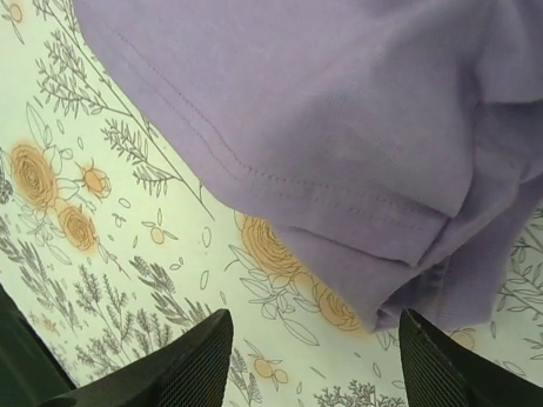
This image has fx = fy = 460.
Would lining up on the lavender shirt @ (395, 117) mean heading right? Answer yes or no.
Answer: Yes.
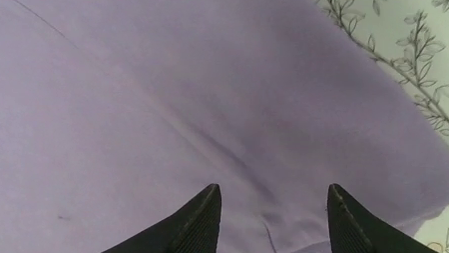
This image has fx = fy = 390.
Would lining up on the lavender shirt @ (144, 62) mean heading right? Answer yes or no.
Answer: No.
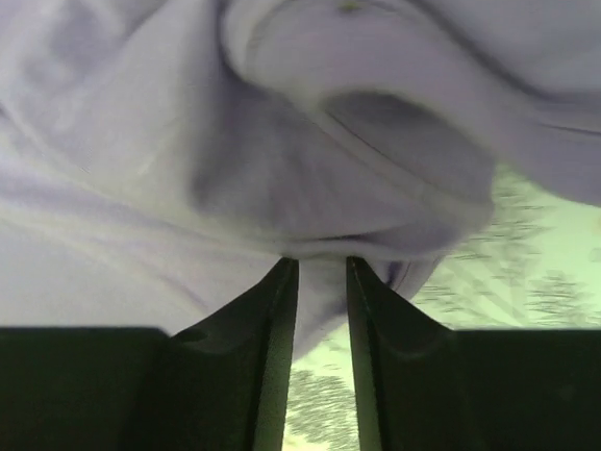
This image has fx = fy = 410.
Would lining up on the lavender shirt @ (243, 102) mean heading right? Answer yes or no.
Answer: No.
